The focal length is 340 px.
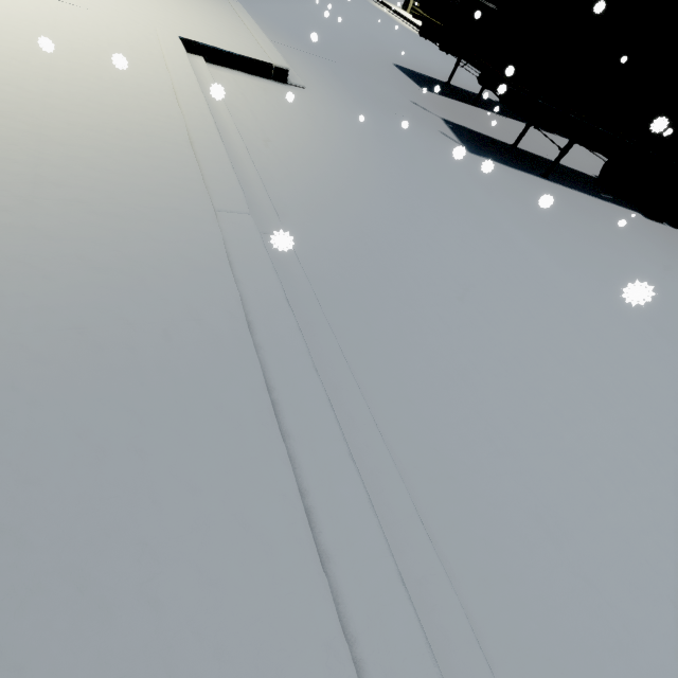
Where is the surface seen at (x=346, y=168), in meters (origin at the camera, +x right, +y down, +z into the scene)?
(0.12, -2.65, 5.28)

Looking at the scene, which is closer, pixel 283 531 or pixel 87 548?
pixel 87 548

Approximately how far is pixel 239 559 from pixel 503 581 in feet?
5.60

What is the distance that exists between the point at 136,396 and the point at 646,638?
356 centimetres

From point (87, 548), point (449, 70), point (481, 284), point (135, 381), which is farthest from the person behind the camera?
point (449, 70)

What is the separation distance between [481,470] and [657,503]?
6.04ft

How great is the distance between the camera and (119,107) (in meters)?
3.64

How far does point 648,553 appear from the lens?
266cm

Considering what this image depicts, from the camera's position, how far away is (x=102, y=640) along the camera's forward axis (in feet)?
4.13

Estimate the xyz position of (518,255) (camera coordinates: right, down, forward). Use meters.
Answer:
(2.86, -1.32, 5.39)

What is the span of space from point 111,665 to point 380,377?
86.3 inches

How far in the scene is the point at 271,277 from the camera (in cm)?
275

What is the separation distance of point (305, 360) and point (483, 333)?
232 centimetres

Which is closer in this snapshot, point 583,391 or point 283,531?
point 283,531

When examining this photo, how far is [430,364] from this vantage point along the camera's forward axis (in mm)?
3170

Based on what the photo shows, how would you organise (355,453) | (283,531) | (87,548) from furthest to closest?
(355,453), (283,531), (87,548)

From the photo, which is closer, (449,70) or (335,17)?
(335,17)

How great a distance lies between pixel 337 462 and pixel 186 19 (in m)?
8.62

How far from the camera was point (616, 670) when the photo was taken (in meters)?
2.04

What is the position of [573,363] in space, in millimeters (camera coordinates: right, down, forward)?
(2757, 292, 3982)

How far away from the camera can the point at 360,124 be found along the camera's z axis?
22.4 ft

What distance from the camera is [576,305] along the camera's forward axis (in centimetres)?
498

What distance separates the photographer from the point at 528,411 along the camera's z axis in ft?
10.5
